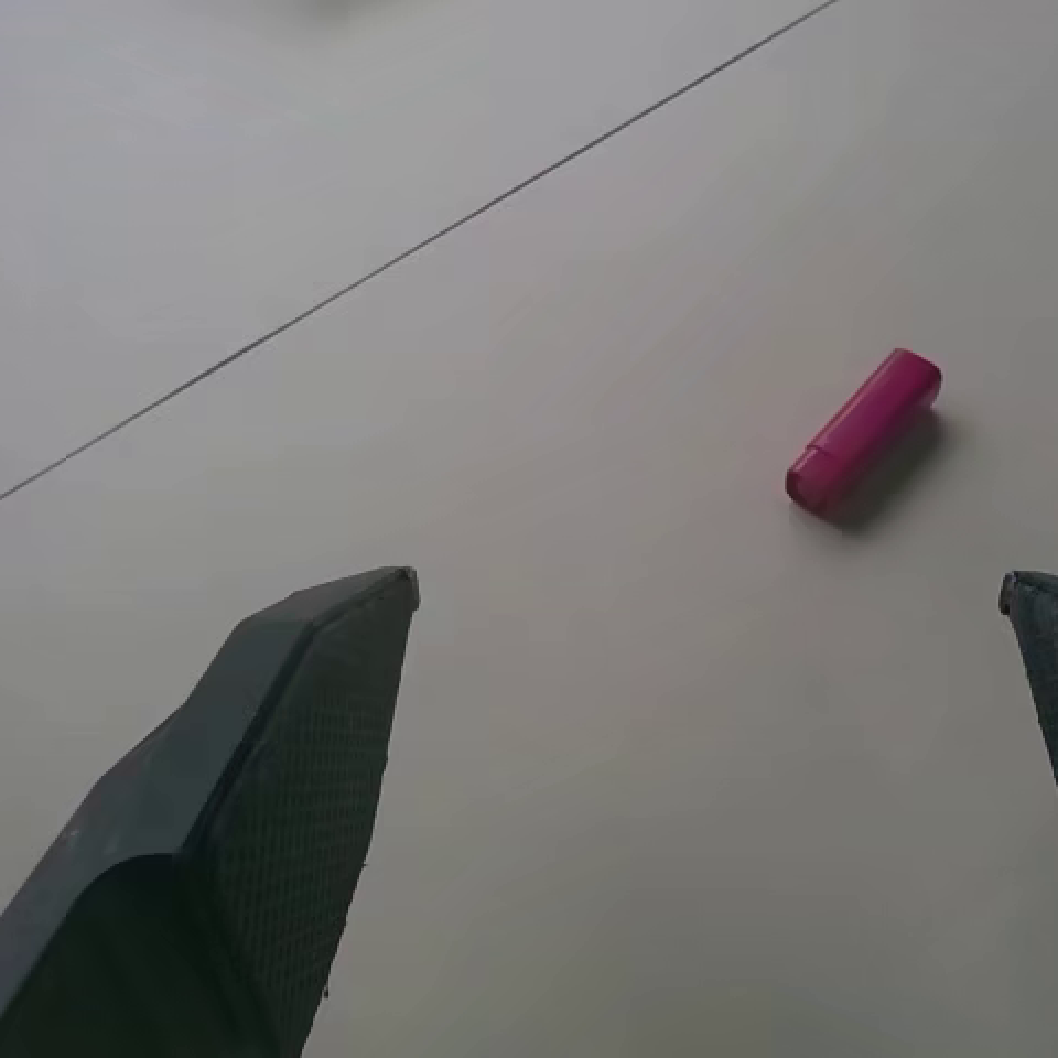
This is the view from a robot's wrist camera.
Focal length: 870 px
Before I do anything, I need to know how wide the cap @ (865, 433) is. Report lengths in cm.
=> 1.1 cm.
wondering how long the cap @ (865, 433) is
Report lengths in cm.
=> 3.5 cm.
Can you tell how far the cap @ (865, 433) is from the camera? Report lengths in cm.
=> 15.1 cm.
